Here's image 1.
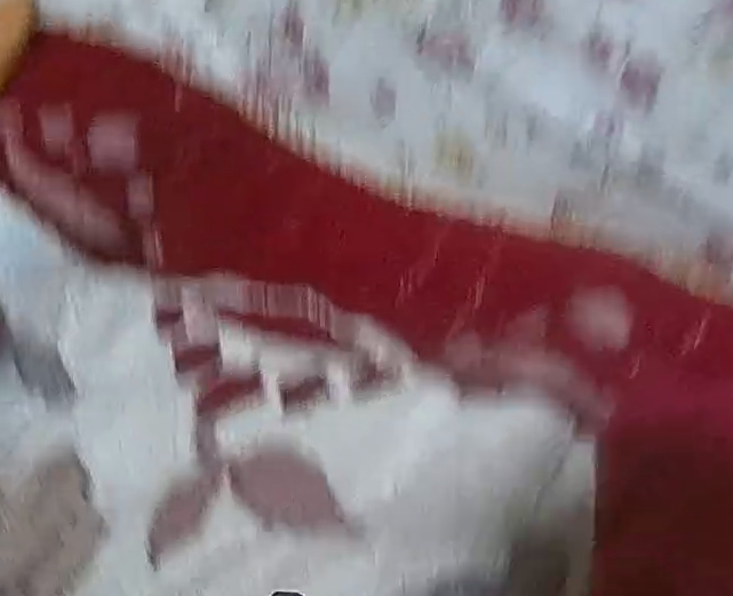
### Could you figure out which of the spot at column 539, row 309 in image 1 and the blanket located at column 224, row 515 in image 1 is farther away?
The spot at column 539, row 309 in image 1

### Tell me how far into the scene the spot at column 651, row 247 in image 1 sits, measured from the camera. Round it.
Roughly 32 cm

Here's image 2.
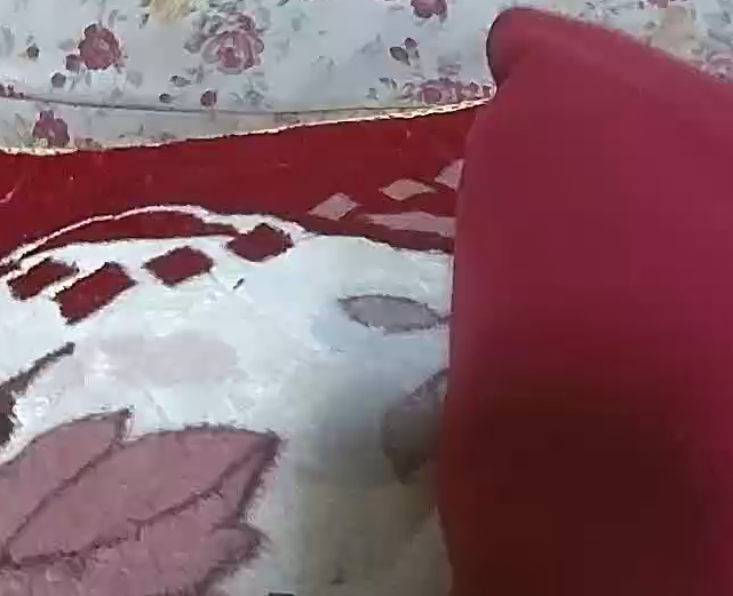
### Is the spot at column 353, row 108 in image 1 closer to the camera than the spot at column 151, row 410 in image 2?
No

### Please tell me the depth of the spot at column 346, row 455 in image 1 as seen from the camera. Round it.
Roughly 24 cm

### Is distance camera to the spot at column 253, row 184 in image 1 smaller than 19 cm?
No

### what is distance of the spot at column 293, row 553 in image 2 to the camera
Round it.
Roughly 15 cm

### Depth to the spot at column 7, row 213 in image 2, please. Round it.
Roughly 31 cm

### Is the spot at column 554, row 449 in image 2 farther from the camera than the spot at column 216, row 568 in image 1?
No

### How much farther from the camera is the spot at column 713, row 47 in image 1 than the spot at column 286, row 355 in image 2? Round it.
8 cm

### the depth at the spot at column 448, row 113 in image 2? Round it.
Roughly 35 cm

